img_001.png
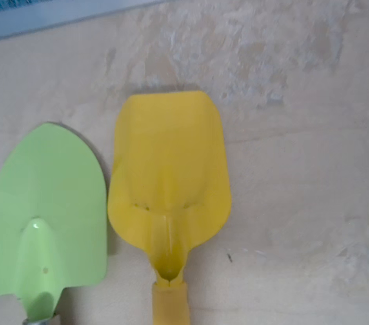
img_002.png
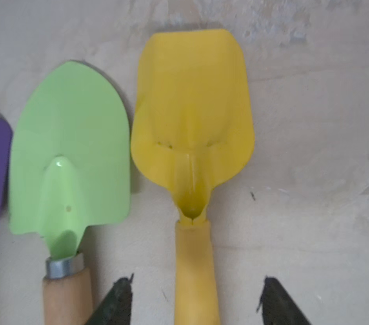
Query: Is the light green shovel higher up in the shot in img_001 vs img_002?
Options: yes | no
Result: no
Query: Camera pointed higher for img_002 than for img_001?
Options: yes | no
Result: no
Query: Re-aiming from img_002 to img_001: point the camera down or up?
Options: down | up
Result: up
